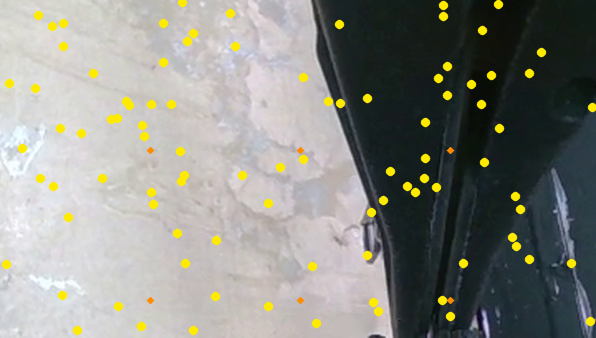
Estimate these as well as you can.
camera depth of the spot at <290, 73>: 462 mm
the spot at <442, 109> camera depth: 103 mm
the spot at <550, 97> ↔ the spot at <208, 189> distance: 351 mm
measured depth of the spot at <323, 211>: 432 mm
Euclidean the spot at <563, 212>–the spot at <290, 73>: 191 mm
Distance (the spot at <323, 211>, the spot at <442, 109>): 332 mm
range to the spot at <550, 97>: 100 mm
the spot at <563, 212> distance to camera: 419 mm
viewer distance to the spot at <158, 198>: 439 mm
